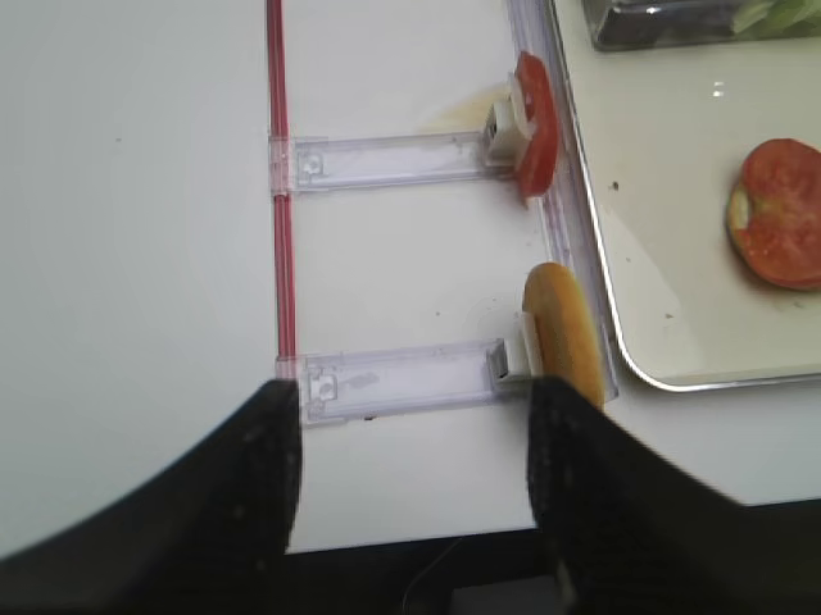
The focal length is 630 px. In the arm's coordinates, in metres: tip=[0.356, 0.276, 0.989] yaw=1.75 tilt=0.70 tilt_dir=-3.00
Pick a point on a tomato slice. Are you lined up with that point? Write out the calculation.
Tomato slice: at (774, 218)
Where the gripper would land, going straight down: (396, 464)
Gap right in the image ~ 0.222 m
Gap up in the image ~ 0.139 m
Image right, in the arm's axes = (cos(yaw), sin(yaw)) = (cos(1.75), sin(1.75)) = (-0.178, 0.984)
Image up, in the arm's axes = (-sin(yaw), cos(yaw)) = (-0.984, -0.178)
Move = gap right * image right + gap up * image up = 0.222 * (-0.178, 0.984) + 0.139 * (-0.984, -0.178) = (-0.176, 0.194) m
New position = tip + move = (0.356, 0.276) + (-0.176, 0.194) = (0.180, 0.470) m
Length of the move = sqrt((-0.176)**2 + 0.194**2) = 0.262 m
Lined up (within 0.02 m)? 0.262 >= 0.02, so no
